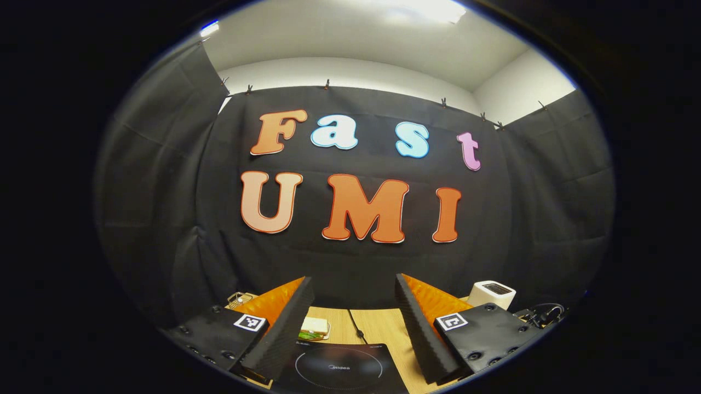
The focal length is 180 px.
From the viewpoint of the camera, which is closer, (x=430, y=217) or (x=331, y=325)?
(x=331, y=325)

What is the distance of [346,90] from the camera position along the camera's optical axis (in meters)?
0.908

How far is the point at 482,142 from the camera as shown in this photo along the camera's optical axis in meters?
0.819

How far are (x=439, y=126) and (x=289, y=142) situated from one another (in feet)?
2.730

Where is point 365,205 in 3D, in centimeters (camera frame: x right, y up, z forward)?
(6.1, -3.3, 68.5)

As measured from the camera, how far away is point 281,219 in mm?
668

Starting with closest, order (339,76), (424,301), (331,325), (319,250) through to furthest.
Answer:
(424,301) → (331,325) → (319,250) → (339,76)

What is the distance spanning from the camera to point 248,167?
709 mm

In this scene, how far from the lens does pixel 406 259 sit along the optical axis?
0.662m

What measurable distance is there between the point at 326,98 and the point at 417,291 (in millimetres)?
1109

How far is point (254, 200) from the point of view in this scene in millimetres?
674

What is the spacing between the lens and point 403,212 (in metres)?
0.688

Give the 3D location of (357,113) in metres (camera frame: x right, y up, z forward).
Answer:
(0.039, 0.520, 0.836)

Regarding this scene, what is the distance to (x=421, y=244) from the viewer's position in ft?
2.196

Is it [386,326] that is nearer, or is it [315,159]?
[386,326]

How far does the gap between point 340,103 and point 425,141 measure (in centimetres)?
53.3

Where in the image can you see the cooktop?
[339,372]

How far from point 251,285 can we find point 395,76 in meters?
2.834
